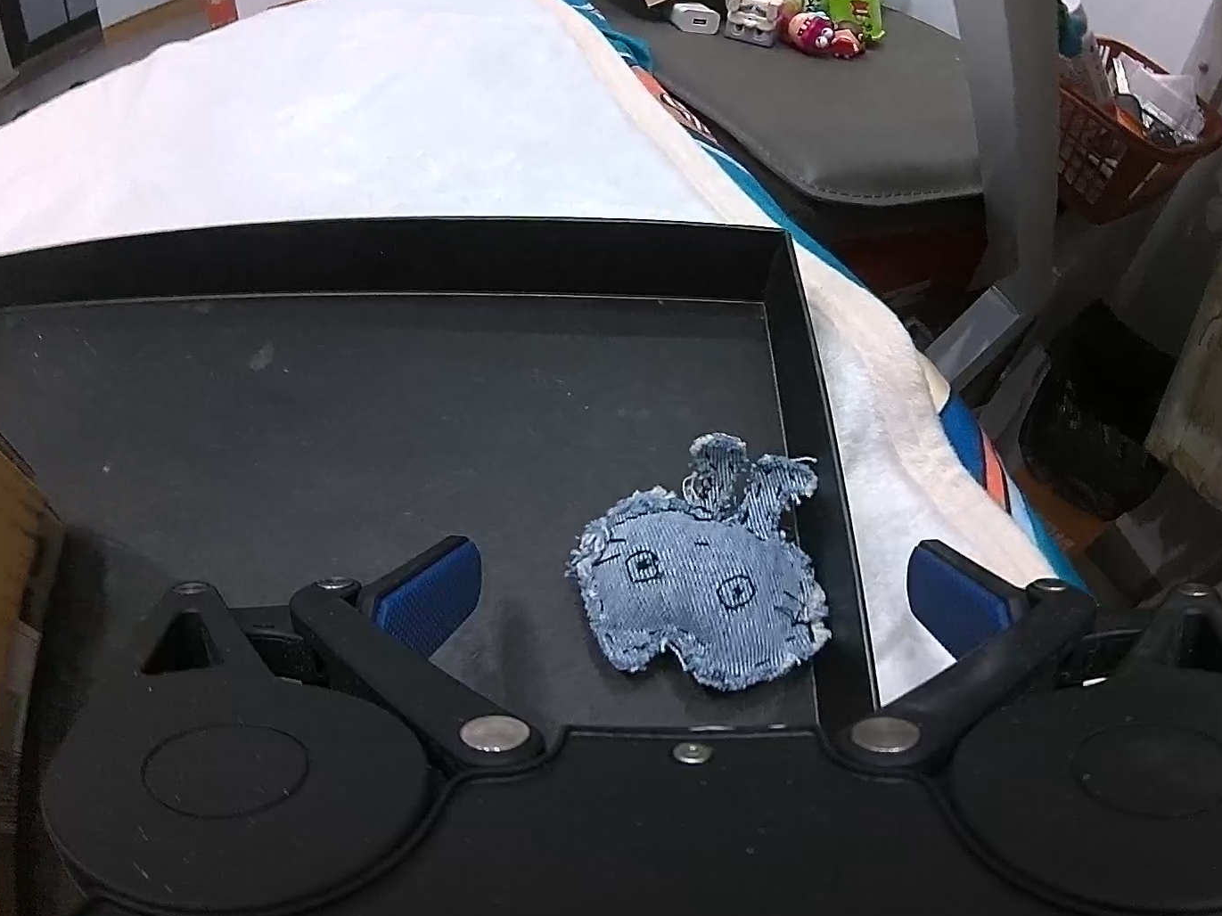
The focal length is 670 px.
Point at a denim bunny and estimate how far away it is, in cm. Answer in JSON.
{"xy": [706, 580], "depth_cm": 15.8}
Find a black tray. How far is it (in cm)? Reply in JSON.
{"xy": [318, 259], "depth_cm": 21.6}
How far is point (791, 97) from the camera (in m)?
0.461
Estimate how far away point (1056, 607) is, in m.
0.078
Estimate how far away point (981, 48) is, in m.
0.286
